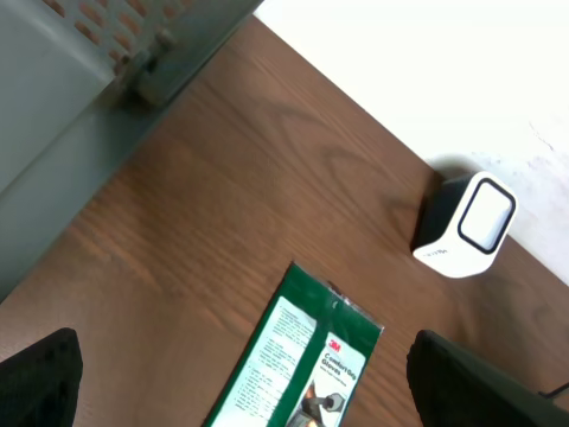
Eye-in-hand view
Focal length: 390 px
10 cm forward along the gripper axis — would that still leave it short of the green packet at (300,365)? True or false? true
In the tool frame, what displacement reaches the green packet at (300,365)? Go 5.6 cm right, 24.8 cm down and 22.2 cm forward.
